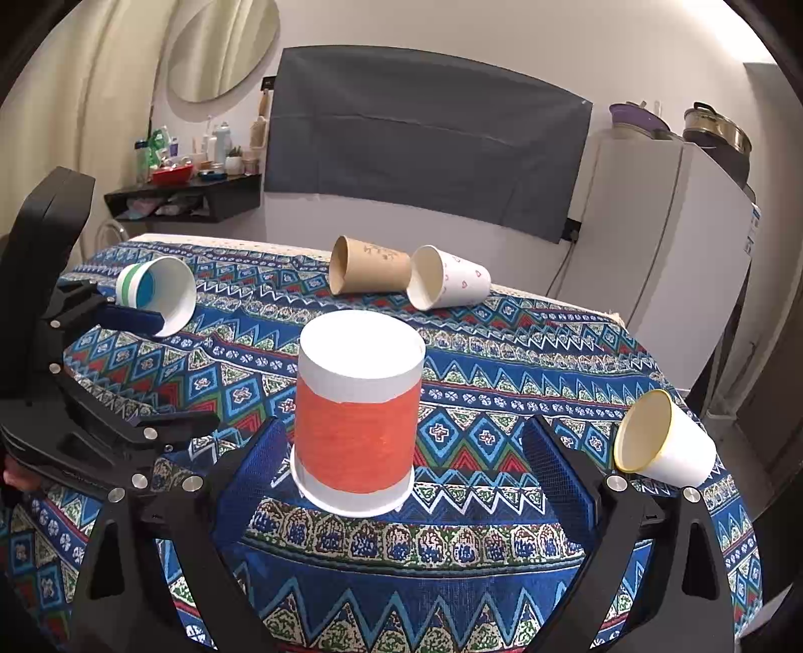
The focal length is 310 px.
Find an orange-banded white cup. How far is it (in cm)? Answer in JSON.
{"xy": [361, 361], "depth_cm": 11.7}
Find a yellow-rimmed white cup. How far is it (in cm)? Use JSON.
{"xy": [653, 447], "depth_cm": 17.1}
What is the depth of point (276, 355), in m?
0.250
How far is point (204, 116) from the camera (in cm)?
81.2
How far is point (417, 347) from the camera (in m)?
0.132
